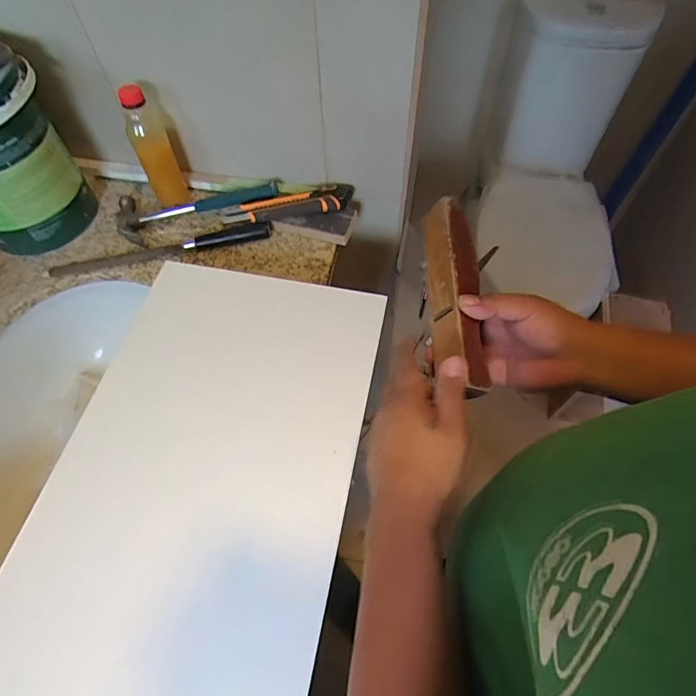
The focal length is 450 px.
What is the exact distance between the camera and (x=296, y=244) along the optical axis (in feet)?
2.259

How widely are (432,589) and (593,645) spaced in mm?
155

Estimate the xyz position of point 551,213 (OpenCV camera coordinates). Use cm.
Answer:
(51.8, -34.1, 115.3)

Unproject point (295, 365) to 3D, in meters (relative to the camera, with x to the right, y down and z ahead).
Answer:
(-0.070, 0.023, 0.602)

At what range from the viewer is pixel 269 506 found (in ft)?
1.754

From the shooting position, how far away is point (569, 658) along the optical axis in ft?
0.606

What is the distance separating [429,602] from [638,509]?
16.0cm

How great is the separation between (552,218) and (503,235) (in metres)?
0.134

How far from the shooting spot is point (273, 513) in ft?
1.737

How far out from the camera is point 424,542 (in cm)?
32.9

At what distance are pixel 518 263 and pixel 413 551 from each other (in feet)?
3.155

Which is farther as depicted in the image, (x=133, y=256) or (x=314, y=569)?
(x=133, y=256)

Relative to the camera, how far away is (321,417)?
0.589 meters

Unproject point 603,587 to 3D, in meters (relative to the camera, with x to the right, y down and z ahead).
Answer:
(0.108, 0.101, 0.191)

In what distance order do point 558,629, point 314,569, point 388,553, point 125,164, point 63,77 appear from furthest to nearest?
point 125,164
point 63,77
point 314,569
point 388,553
point 558,629

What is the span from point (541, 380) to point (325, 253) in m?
0.374

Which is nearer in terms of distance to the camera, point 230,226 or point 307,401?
point 307,401

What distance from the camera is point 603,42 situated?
1.122 meters

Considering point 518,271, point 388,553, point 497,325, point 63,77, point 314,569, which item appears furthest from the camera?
point 518,271

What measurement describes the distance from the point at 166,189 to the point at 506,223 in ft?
2.659

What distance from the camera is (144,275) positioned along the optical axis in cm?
66.4

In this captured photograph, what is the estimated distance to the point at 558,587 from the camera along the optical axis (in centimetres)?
21.6

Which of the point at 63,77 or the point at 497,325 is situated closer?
the point at 497,325
